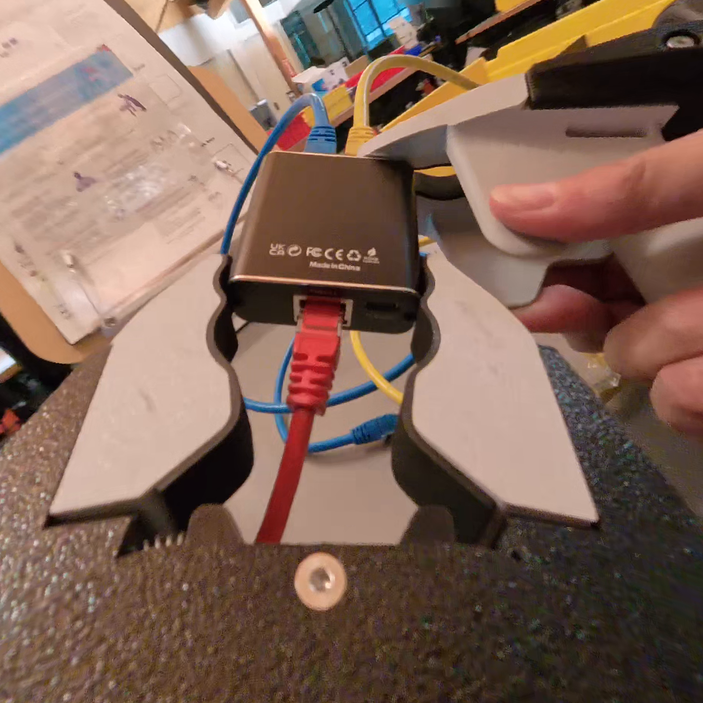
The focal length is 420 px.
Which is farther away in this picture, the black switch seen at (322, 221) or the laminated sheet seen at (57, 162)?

laminated sheet

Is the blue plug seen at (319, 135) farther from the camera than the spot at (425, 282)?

Yes

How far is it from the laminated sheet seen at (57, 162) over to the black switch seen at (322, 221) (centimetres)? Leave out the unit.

45.8

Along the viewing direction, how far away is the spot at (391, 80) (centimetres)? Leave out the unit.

190.9

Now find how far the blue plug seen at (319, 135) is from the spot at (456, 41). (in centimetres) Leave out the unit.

370.0

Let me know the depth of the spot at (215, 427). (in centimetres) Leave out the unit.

7.3

